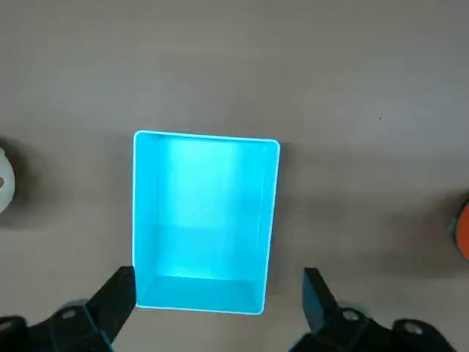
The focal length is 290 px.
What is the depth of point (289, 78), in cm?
55.1
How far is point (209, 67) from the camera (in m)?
0.546
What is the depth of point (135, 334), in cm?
64.3
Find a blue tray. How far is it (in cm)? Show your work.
Location: (204, 188)
Edge pixels: (195, 309), (207, 136)
Size in the image = √((207 - 195)² + (309 - 136)²) = 173 px
Actual size ≈ 33.4 cm
Distance from the camera = focal length · actual size / size in the image = 290 · 33.4 / 173 = 56.0 cm
